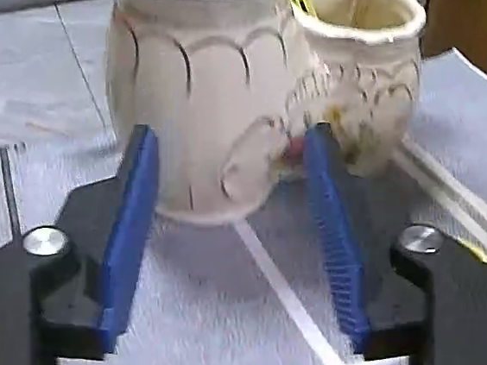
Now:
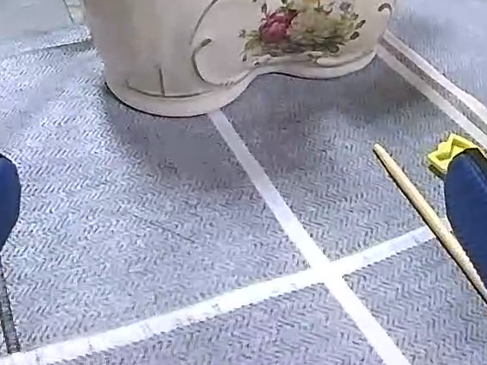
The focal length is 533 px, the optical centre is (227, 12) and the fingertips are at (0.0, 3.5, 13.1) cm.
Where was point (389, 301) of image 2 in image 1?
out of view
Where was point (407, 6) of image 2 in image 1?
[419, 103]
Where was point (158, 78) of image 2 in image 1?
[188, 196]
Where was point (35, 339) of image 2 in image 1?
out of view
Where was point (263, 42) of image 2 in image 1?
[287, 161]
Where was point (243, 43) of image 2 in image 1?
[268, 164]
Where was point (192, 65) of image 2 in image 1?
[221, 187]
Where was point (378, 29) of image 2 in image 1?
[394, 138]
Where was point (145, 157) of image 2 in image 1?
[177, 268]
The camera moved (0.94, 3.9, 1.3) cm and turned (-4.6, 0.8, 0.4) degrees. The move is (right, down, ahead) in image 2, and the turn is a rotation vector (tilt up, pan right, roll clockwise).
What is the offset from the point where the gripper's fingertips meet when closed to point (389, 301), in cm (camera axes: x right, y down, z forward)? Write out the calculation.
In image 1: out of view, so can't triangulate
Depth by eye ≈ 16.5 cm
Right of the camera ≈ 5.8 cm
Down from the camera ≈ 10.4 cm
From the fingertips = (right, down, depth) − fingertips = (5.8, 10.4, 16.5) − (0.0, 3.5, 13.1) = (5.8, 6.9, 3.4) cm
Is that point where the fingertips would close? no
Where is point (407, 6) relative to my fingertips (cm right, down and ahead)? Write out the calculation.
In image 1: (419, 103)
Lens distortion: too large to triangulate
Depth by eye ≈ 35.5 cm
Right of the camera ≈ 12.4 cm
Down from the camera ≈ -0.4 cm
From the fingertips = (right, down, depth) − fingertips = (12.4, -0.4, 35.5) − (0.0, 3.5, 13.1) = (12.4, -3.9, 22.4) cm
Is that point where the fingertips would close? no
